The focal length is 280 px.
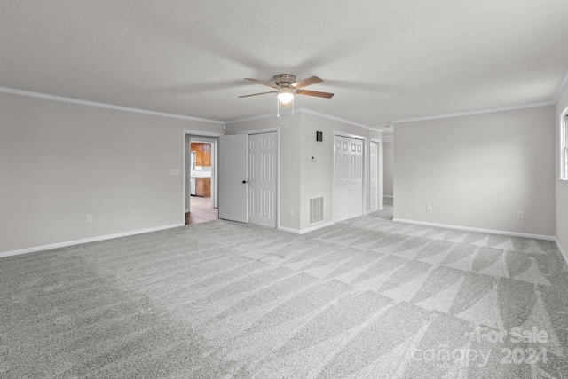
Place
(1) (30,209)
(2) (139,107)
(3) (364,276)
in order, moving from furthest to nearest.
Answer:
(2) (139,107) → (1) (30,209) → (3) (364,276)

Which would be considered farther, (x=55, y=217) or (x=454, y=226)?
(x=454, y=226)

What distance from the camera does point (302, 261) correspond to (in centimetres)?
364

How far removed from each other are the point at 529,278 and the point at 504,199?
2.47m

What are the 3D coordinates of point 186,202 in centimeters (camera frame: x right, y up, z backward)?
(-276, -38, -791)

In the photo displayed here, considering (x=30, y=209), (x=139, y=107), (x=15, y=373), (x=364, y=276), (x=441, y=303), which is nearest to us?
(x=15, y=373)

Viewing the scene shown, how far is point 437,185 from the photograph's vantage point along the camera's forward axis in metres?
5.76

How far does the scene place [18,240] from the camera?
157 inches

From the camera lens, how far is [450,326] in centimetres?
214

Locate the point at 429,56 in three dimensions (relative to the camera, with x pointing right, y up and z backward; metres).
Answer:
(1.43, 1.31, -2.73)

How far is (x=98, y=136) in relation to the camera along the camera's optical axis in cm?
472

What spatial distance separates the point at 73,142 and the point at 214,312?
12.9ft

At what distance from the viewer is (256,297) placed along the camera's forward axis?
8.61ft

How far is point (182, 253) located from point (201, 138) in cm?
393

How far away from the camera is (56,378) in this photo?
5.28 feet

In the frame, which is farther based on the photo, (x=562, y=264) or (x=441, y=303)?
(x=562, y=264)

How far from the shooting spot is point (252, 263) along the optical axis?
3576mm

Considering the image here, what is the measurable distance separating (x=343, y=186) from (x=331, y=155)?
3.03 feet

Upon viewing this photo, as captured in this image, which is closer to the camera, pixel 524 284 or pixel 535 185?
pixel 524 284

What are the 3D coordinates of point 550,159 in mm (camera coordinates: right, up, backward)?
(4410, 499, -4598)

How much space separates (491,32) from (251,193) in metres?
4.77

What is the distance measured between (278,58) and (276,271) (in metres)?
2.33

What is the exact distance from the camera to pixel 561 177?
12.7 ft
